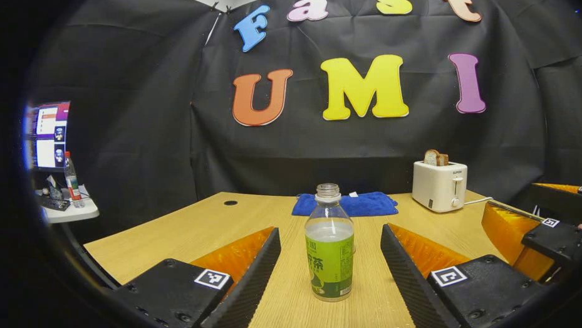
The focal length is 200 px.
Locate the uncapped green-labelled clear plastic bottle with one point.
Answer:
(329, 243)

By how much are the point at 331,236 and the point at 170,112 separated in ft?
3.106

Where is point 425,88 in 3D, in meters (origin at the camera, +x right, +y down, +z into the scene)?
(0.497, -0.317, 0.567)

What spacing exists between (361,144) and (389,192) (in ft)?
0.779

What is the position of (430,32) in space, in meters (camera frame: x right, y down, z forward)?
(0.558, -0.627, 0.494)

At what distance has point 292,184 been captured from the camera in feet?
2.606

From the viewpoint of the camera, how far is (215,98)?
89.1 centimetres

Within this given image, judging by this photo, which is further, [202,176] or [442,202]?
[202,176]

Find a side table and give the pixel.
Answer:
(69, 211)

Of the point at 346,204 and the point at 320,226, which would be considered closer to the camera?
the point at 320,226

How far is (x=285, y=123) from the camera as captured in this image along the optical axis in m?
0.774

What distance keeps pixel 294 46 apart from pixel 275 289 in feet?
3.169

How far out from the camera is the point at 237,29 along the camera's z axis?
884 mm

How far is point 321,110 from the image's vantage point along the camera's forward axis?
722 mm

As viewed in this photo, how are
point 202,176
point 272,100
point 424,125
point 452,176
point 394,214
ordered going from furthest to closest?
1. point 202,176
2. point 272,100
3. point 424,125
4. point 394,214
5. point 452,176

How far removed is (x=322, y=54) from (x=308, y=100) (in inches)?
9.55

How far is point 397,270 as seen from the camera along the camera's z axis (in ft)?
0.310

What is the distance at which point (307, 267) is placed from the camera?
316 millimetres

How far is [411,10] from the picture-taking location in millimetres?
504
